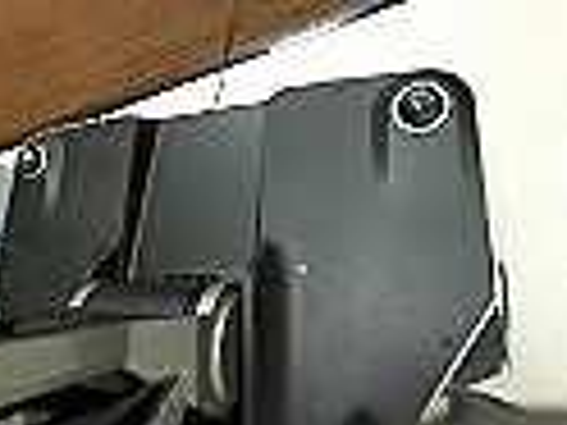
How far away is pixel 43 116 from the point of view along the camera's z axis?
3.320 ft

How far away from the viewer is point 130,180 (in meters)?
0.535

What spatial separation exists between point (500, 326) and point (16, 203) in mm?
637

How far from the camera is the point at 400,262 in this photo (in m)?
0.415

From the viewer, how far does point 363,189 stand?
440 mm

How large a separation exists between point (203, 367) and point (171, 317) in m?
0.054

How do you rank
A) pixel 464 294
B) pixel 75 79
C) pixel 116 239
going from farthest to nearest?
1. pixel 75 79
2. pixel 116 239
3. pixel 464 294

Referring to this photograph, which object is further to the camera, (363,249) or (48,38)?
(48,38)

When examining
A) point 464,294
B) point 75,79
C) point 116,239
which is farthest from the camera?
point 75,79

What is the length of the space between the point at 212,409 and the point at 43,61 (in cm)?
100.4

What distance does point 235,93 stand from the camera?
757 mm

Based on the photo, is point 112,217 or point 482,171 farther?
point 112,217

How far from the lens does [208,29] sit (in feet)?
2.784

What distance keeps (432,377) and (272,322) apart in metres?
0.155

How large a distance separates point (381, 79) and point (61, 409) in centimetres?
42.6

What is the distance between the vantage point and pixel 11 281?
1.824ft

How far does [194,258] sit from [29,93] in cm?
83.4

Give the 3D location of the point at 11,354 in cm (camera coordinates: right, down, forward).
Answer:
(-13.7, 7.2, 19.8)

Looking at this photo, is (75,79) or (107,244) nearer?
(107,244)

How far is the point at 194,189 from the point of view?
1.762 feet

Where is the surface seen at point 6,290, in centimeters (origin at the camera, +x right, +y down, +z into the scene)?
(-39.2, 11.1, 55.5)

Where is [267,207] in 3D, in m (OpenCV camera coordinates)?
(-0.018, -0.005, 0.461)

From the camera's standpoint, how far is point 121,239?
512 mm
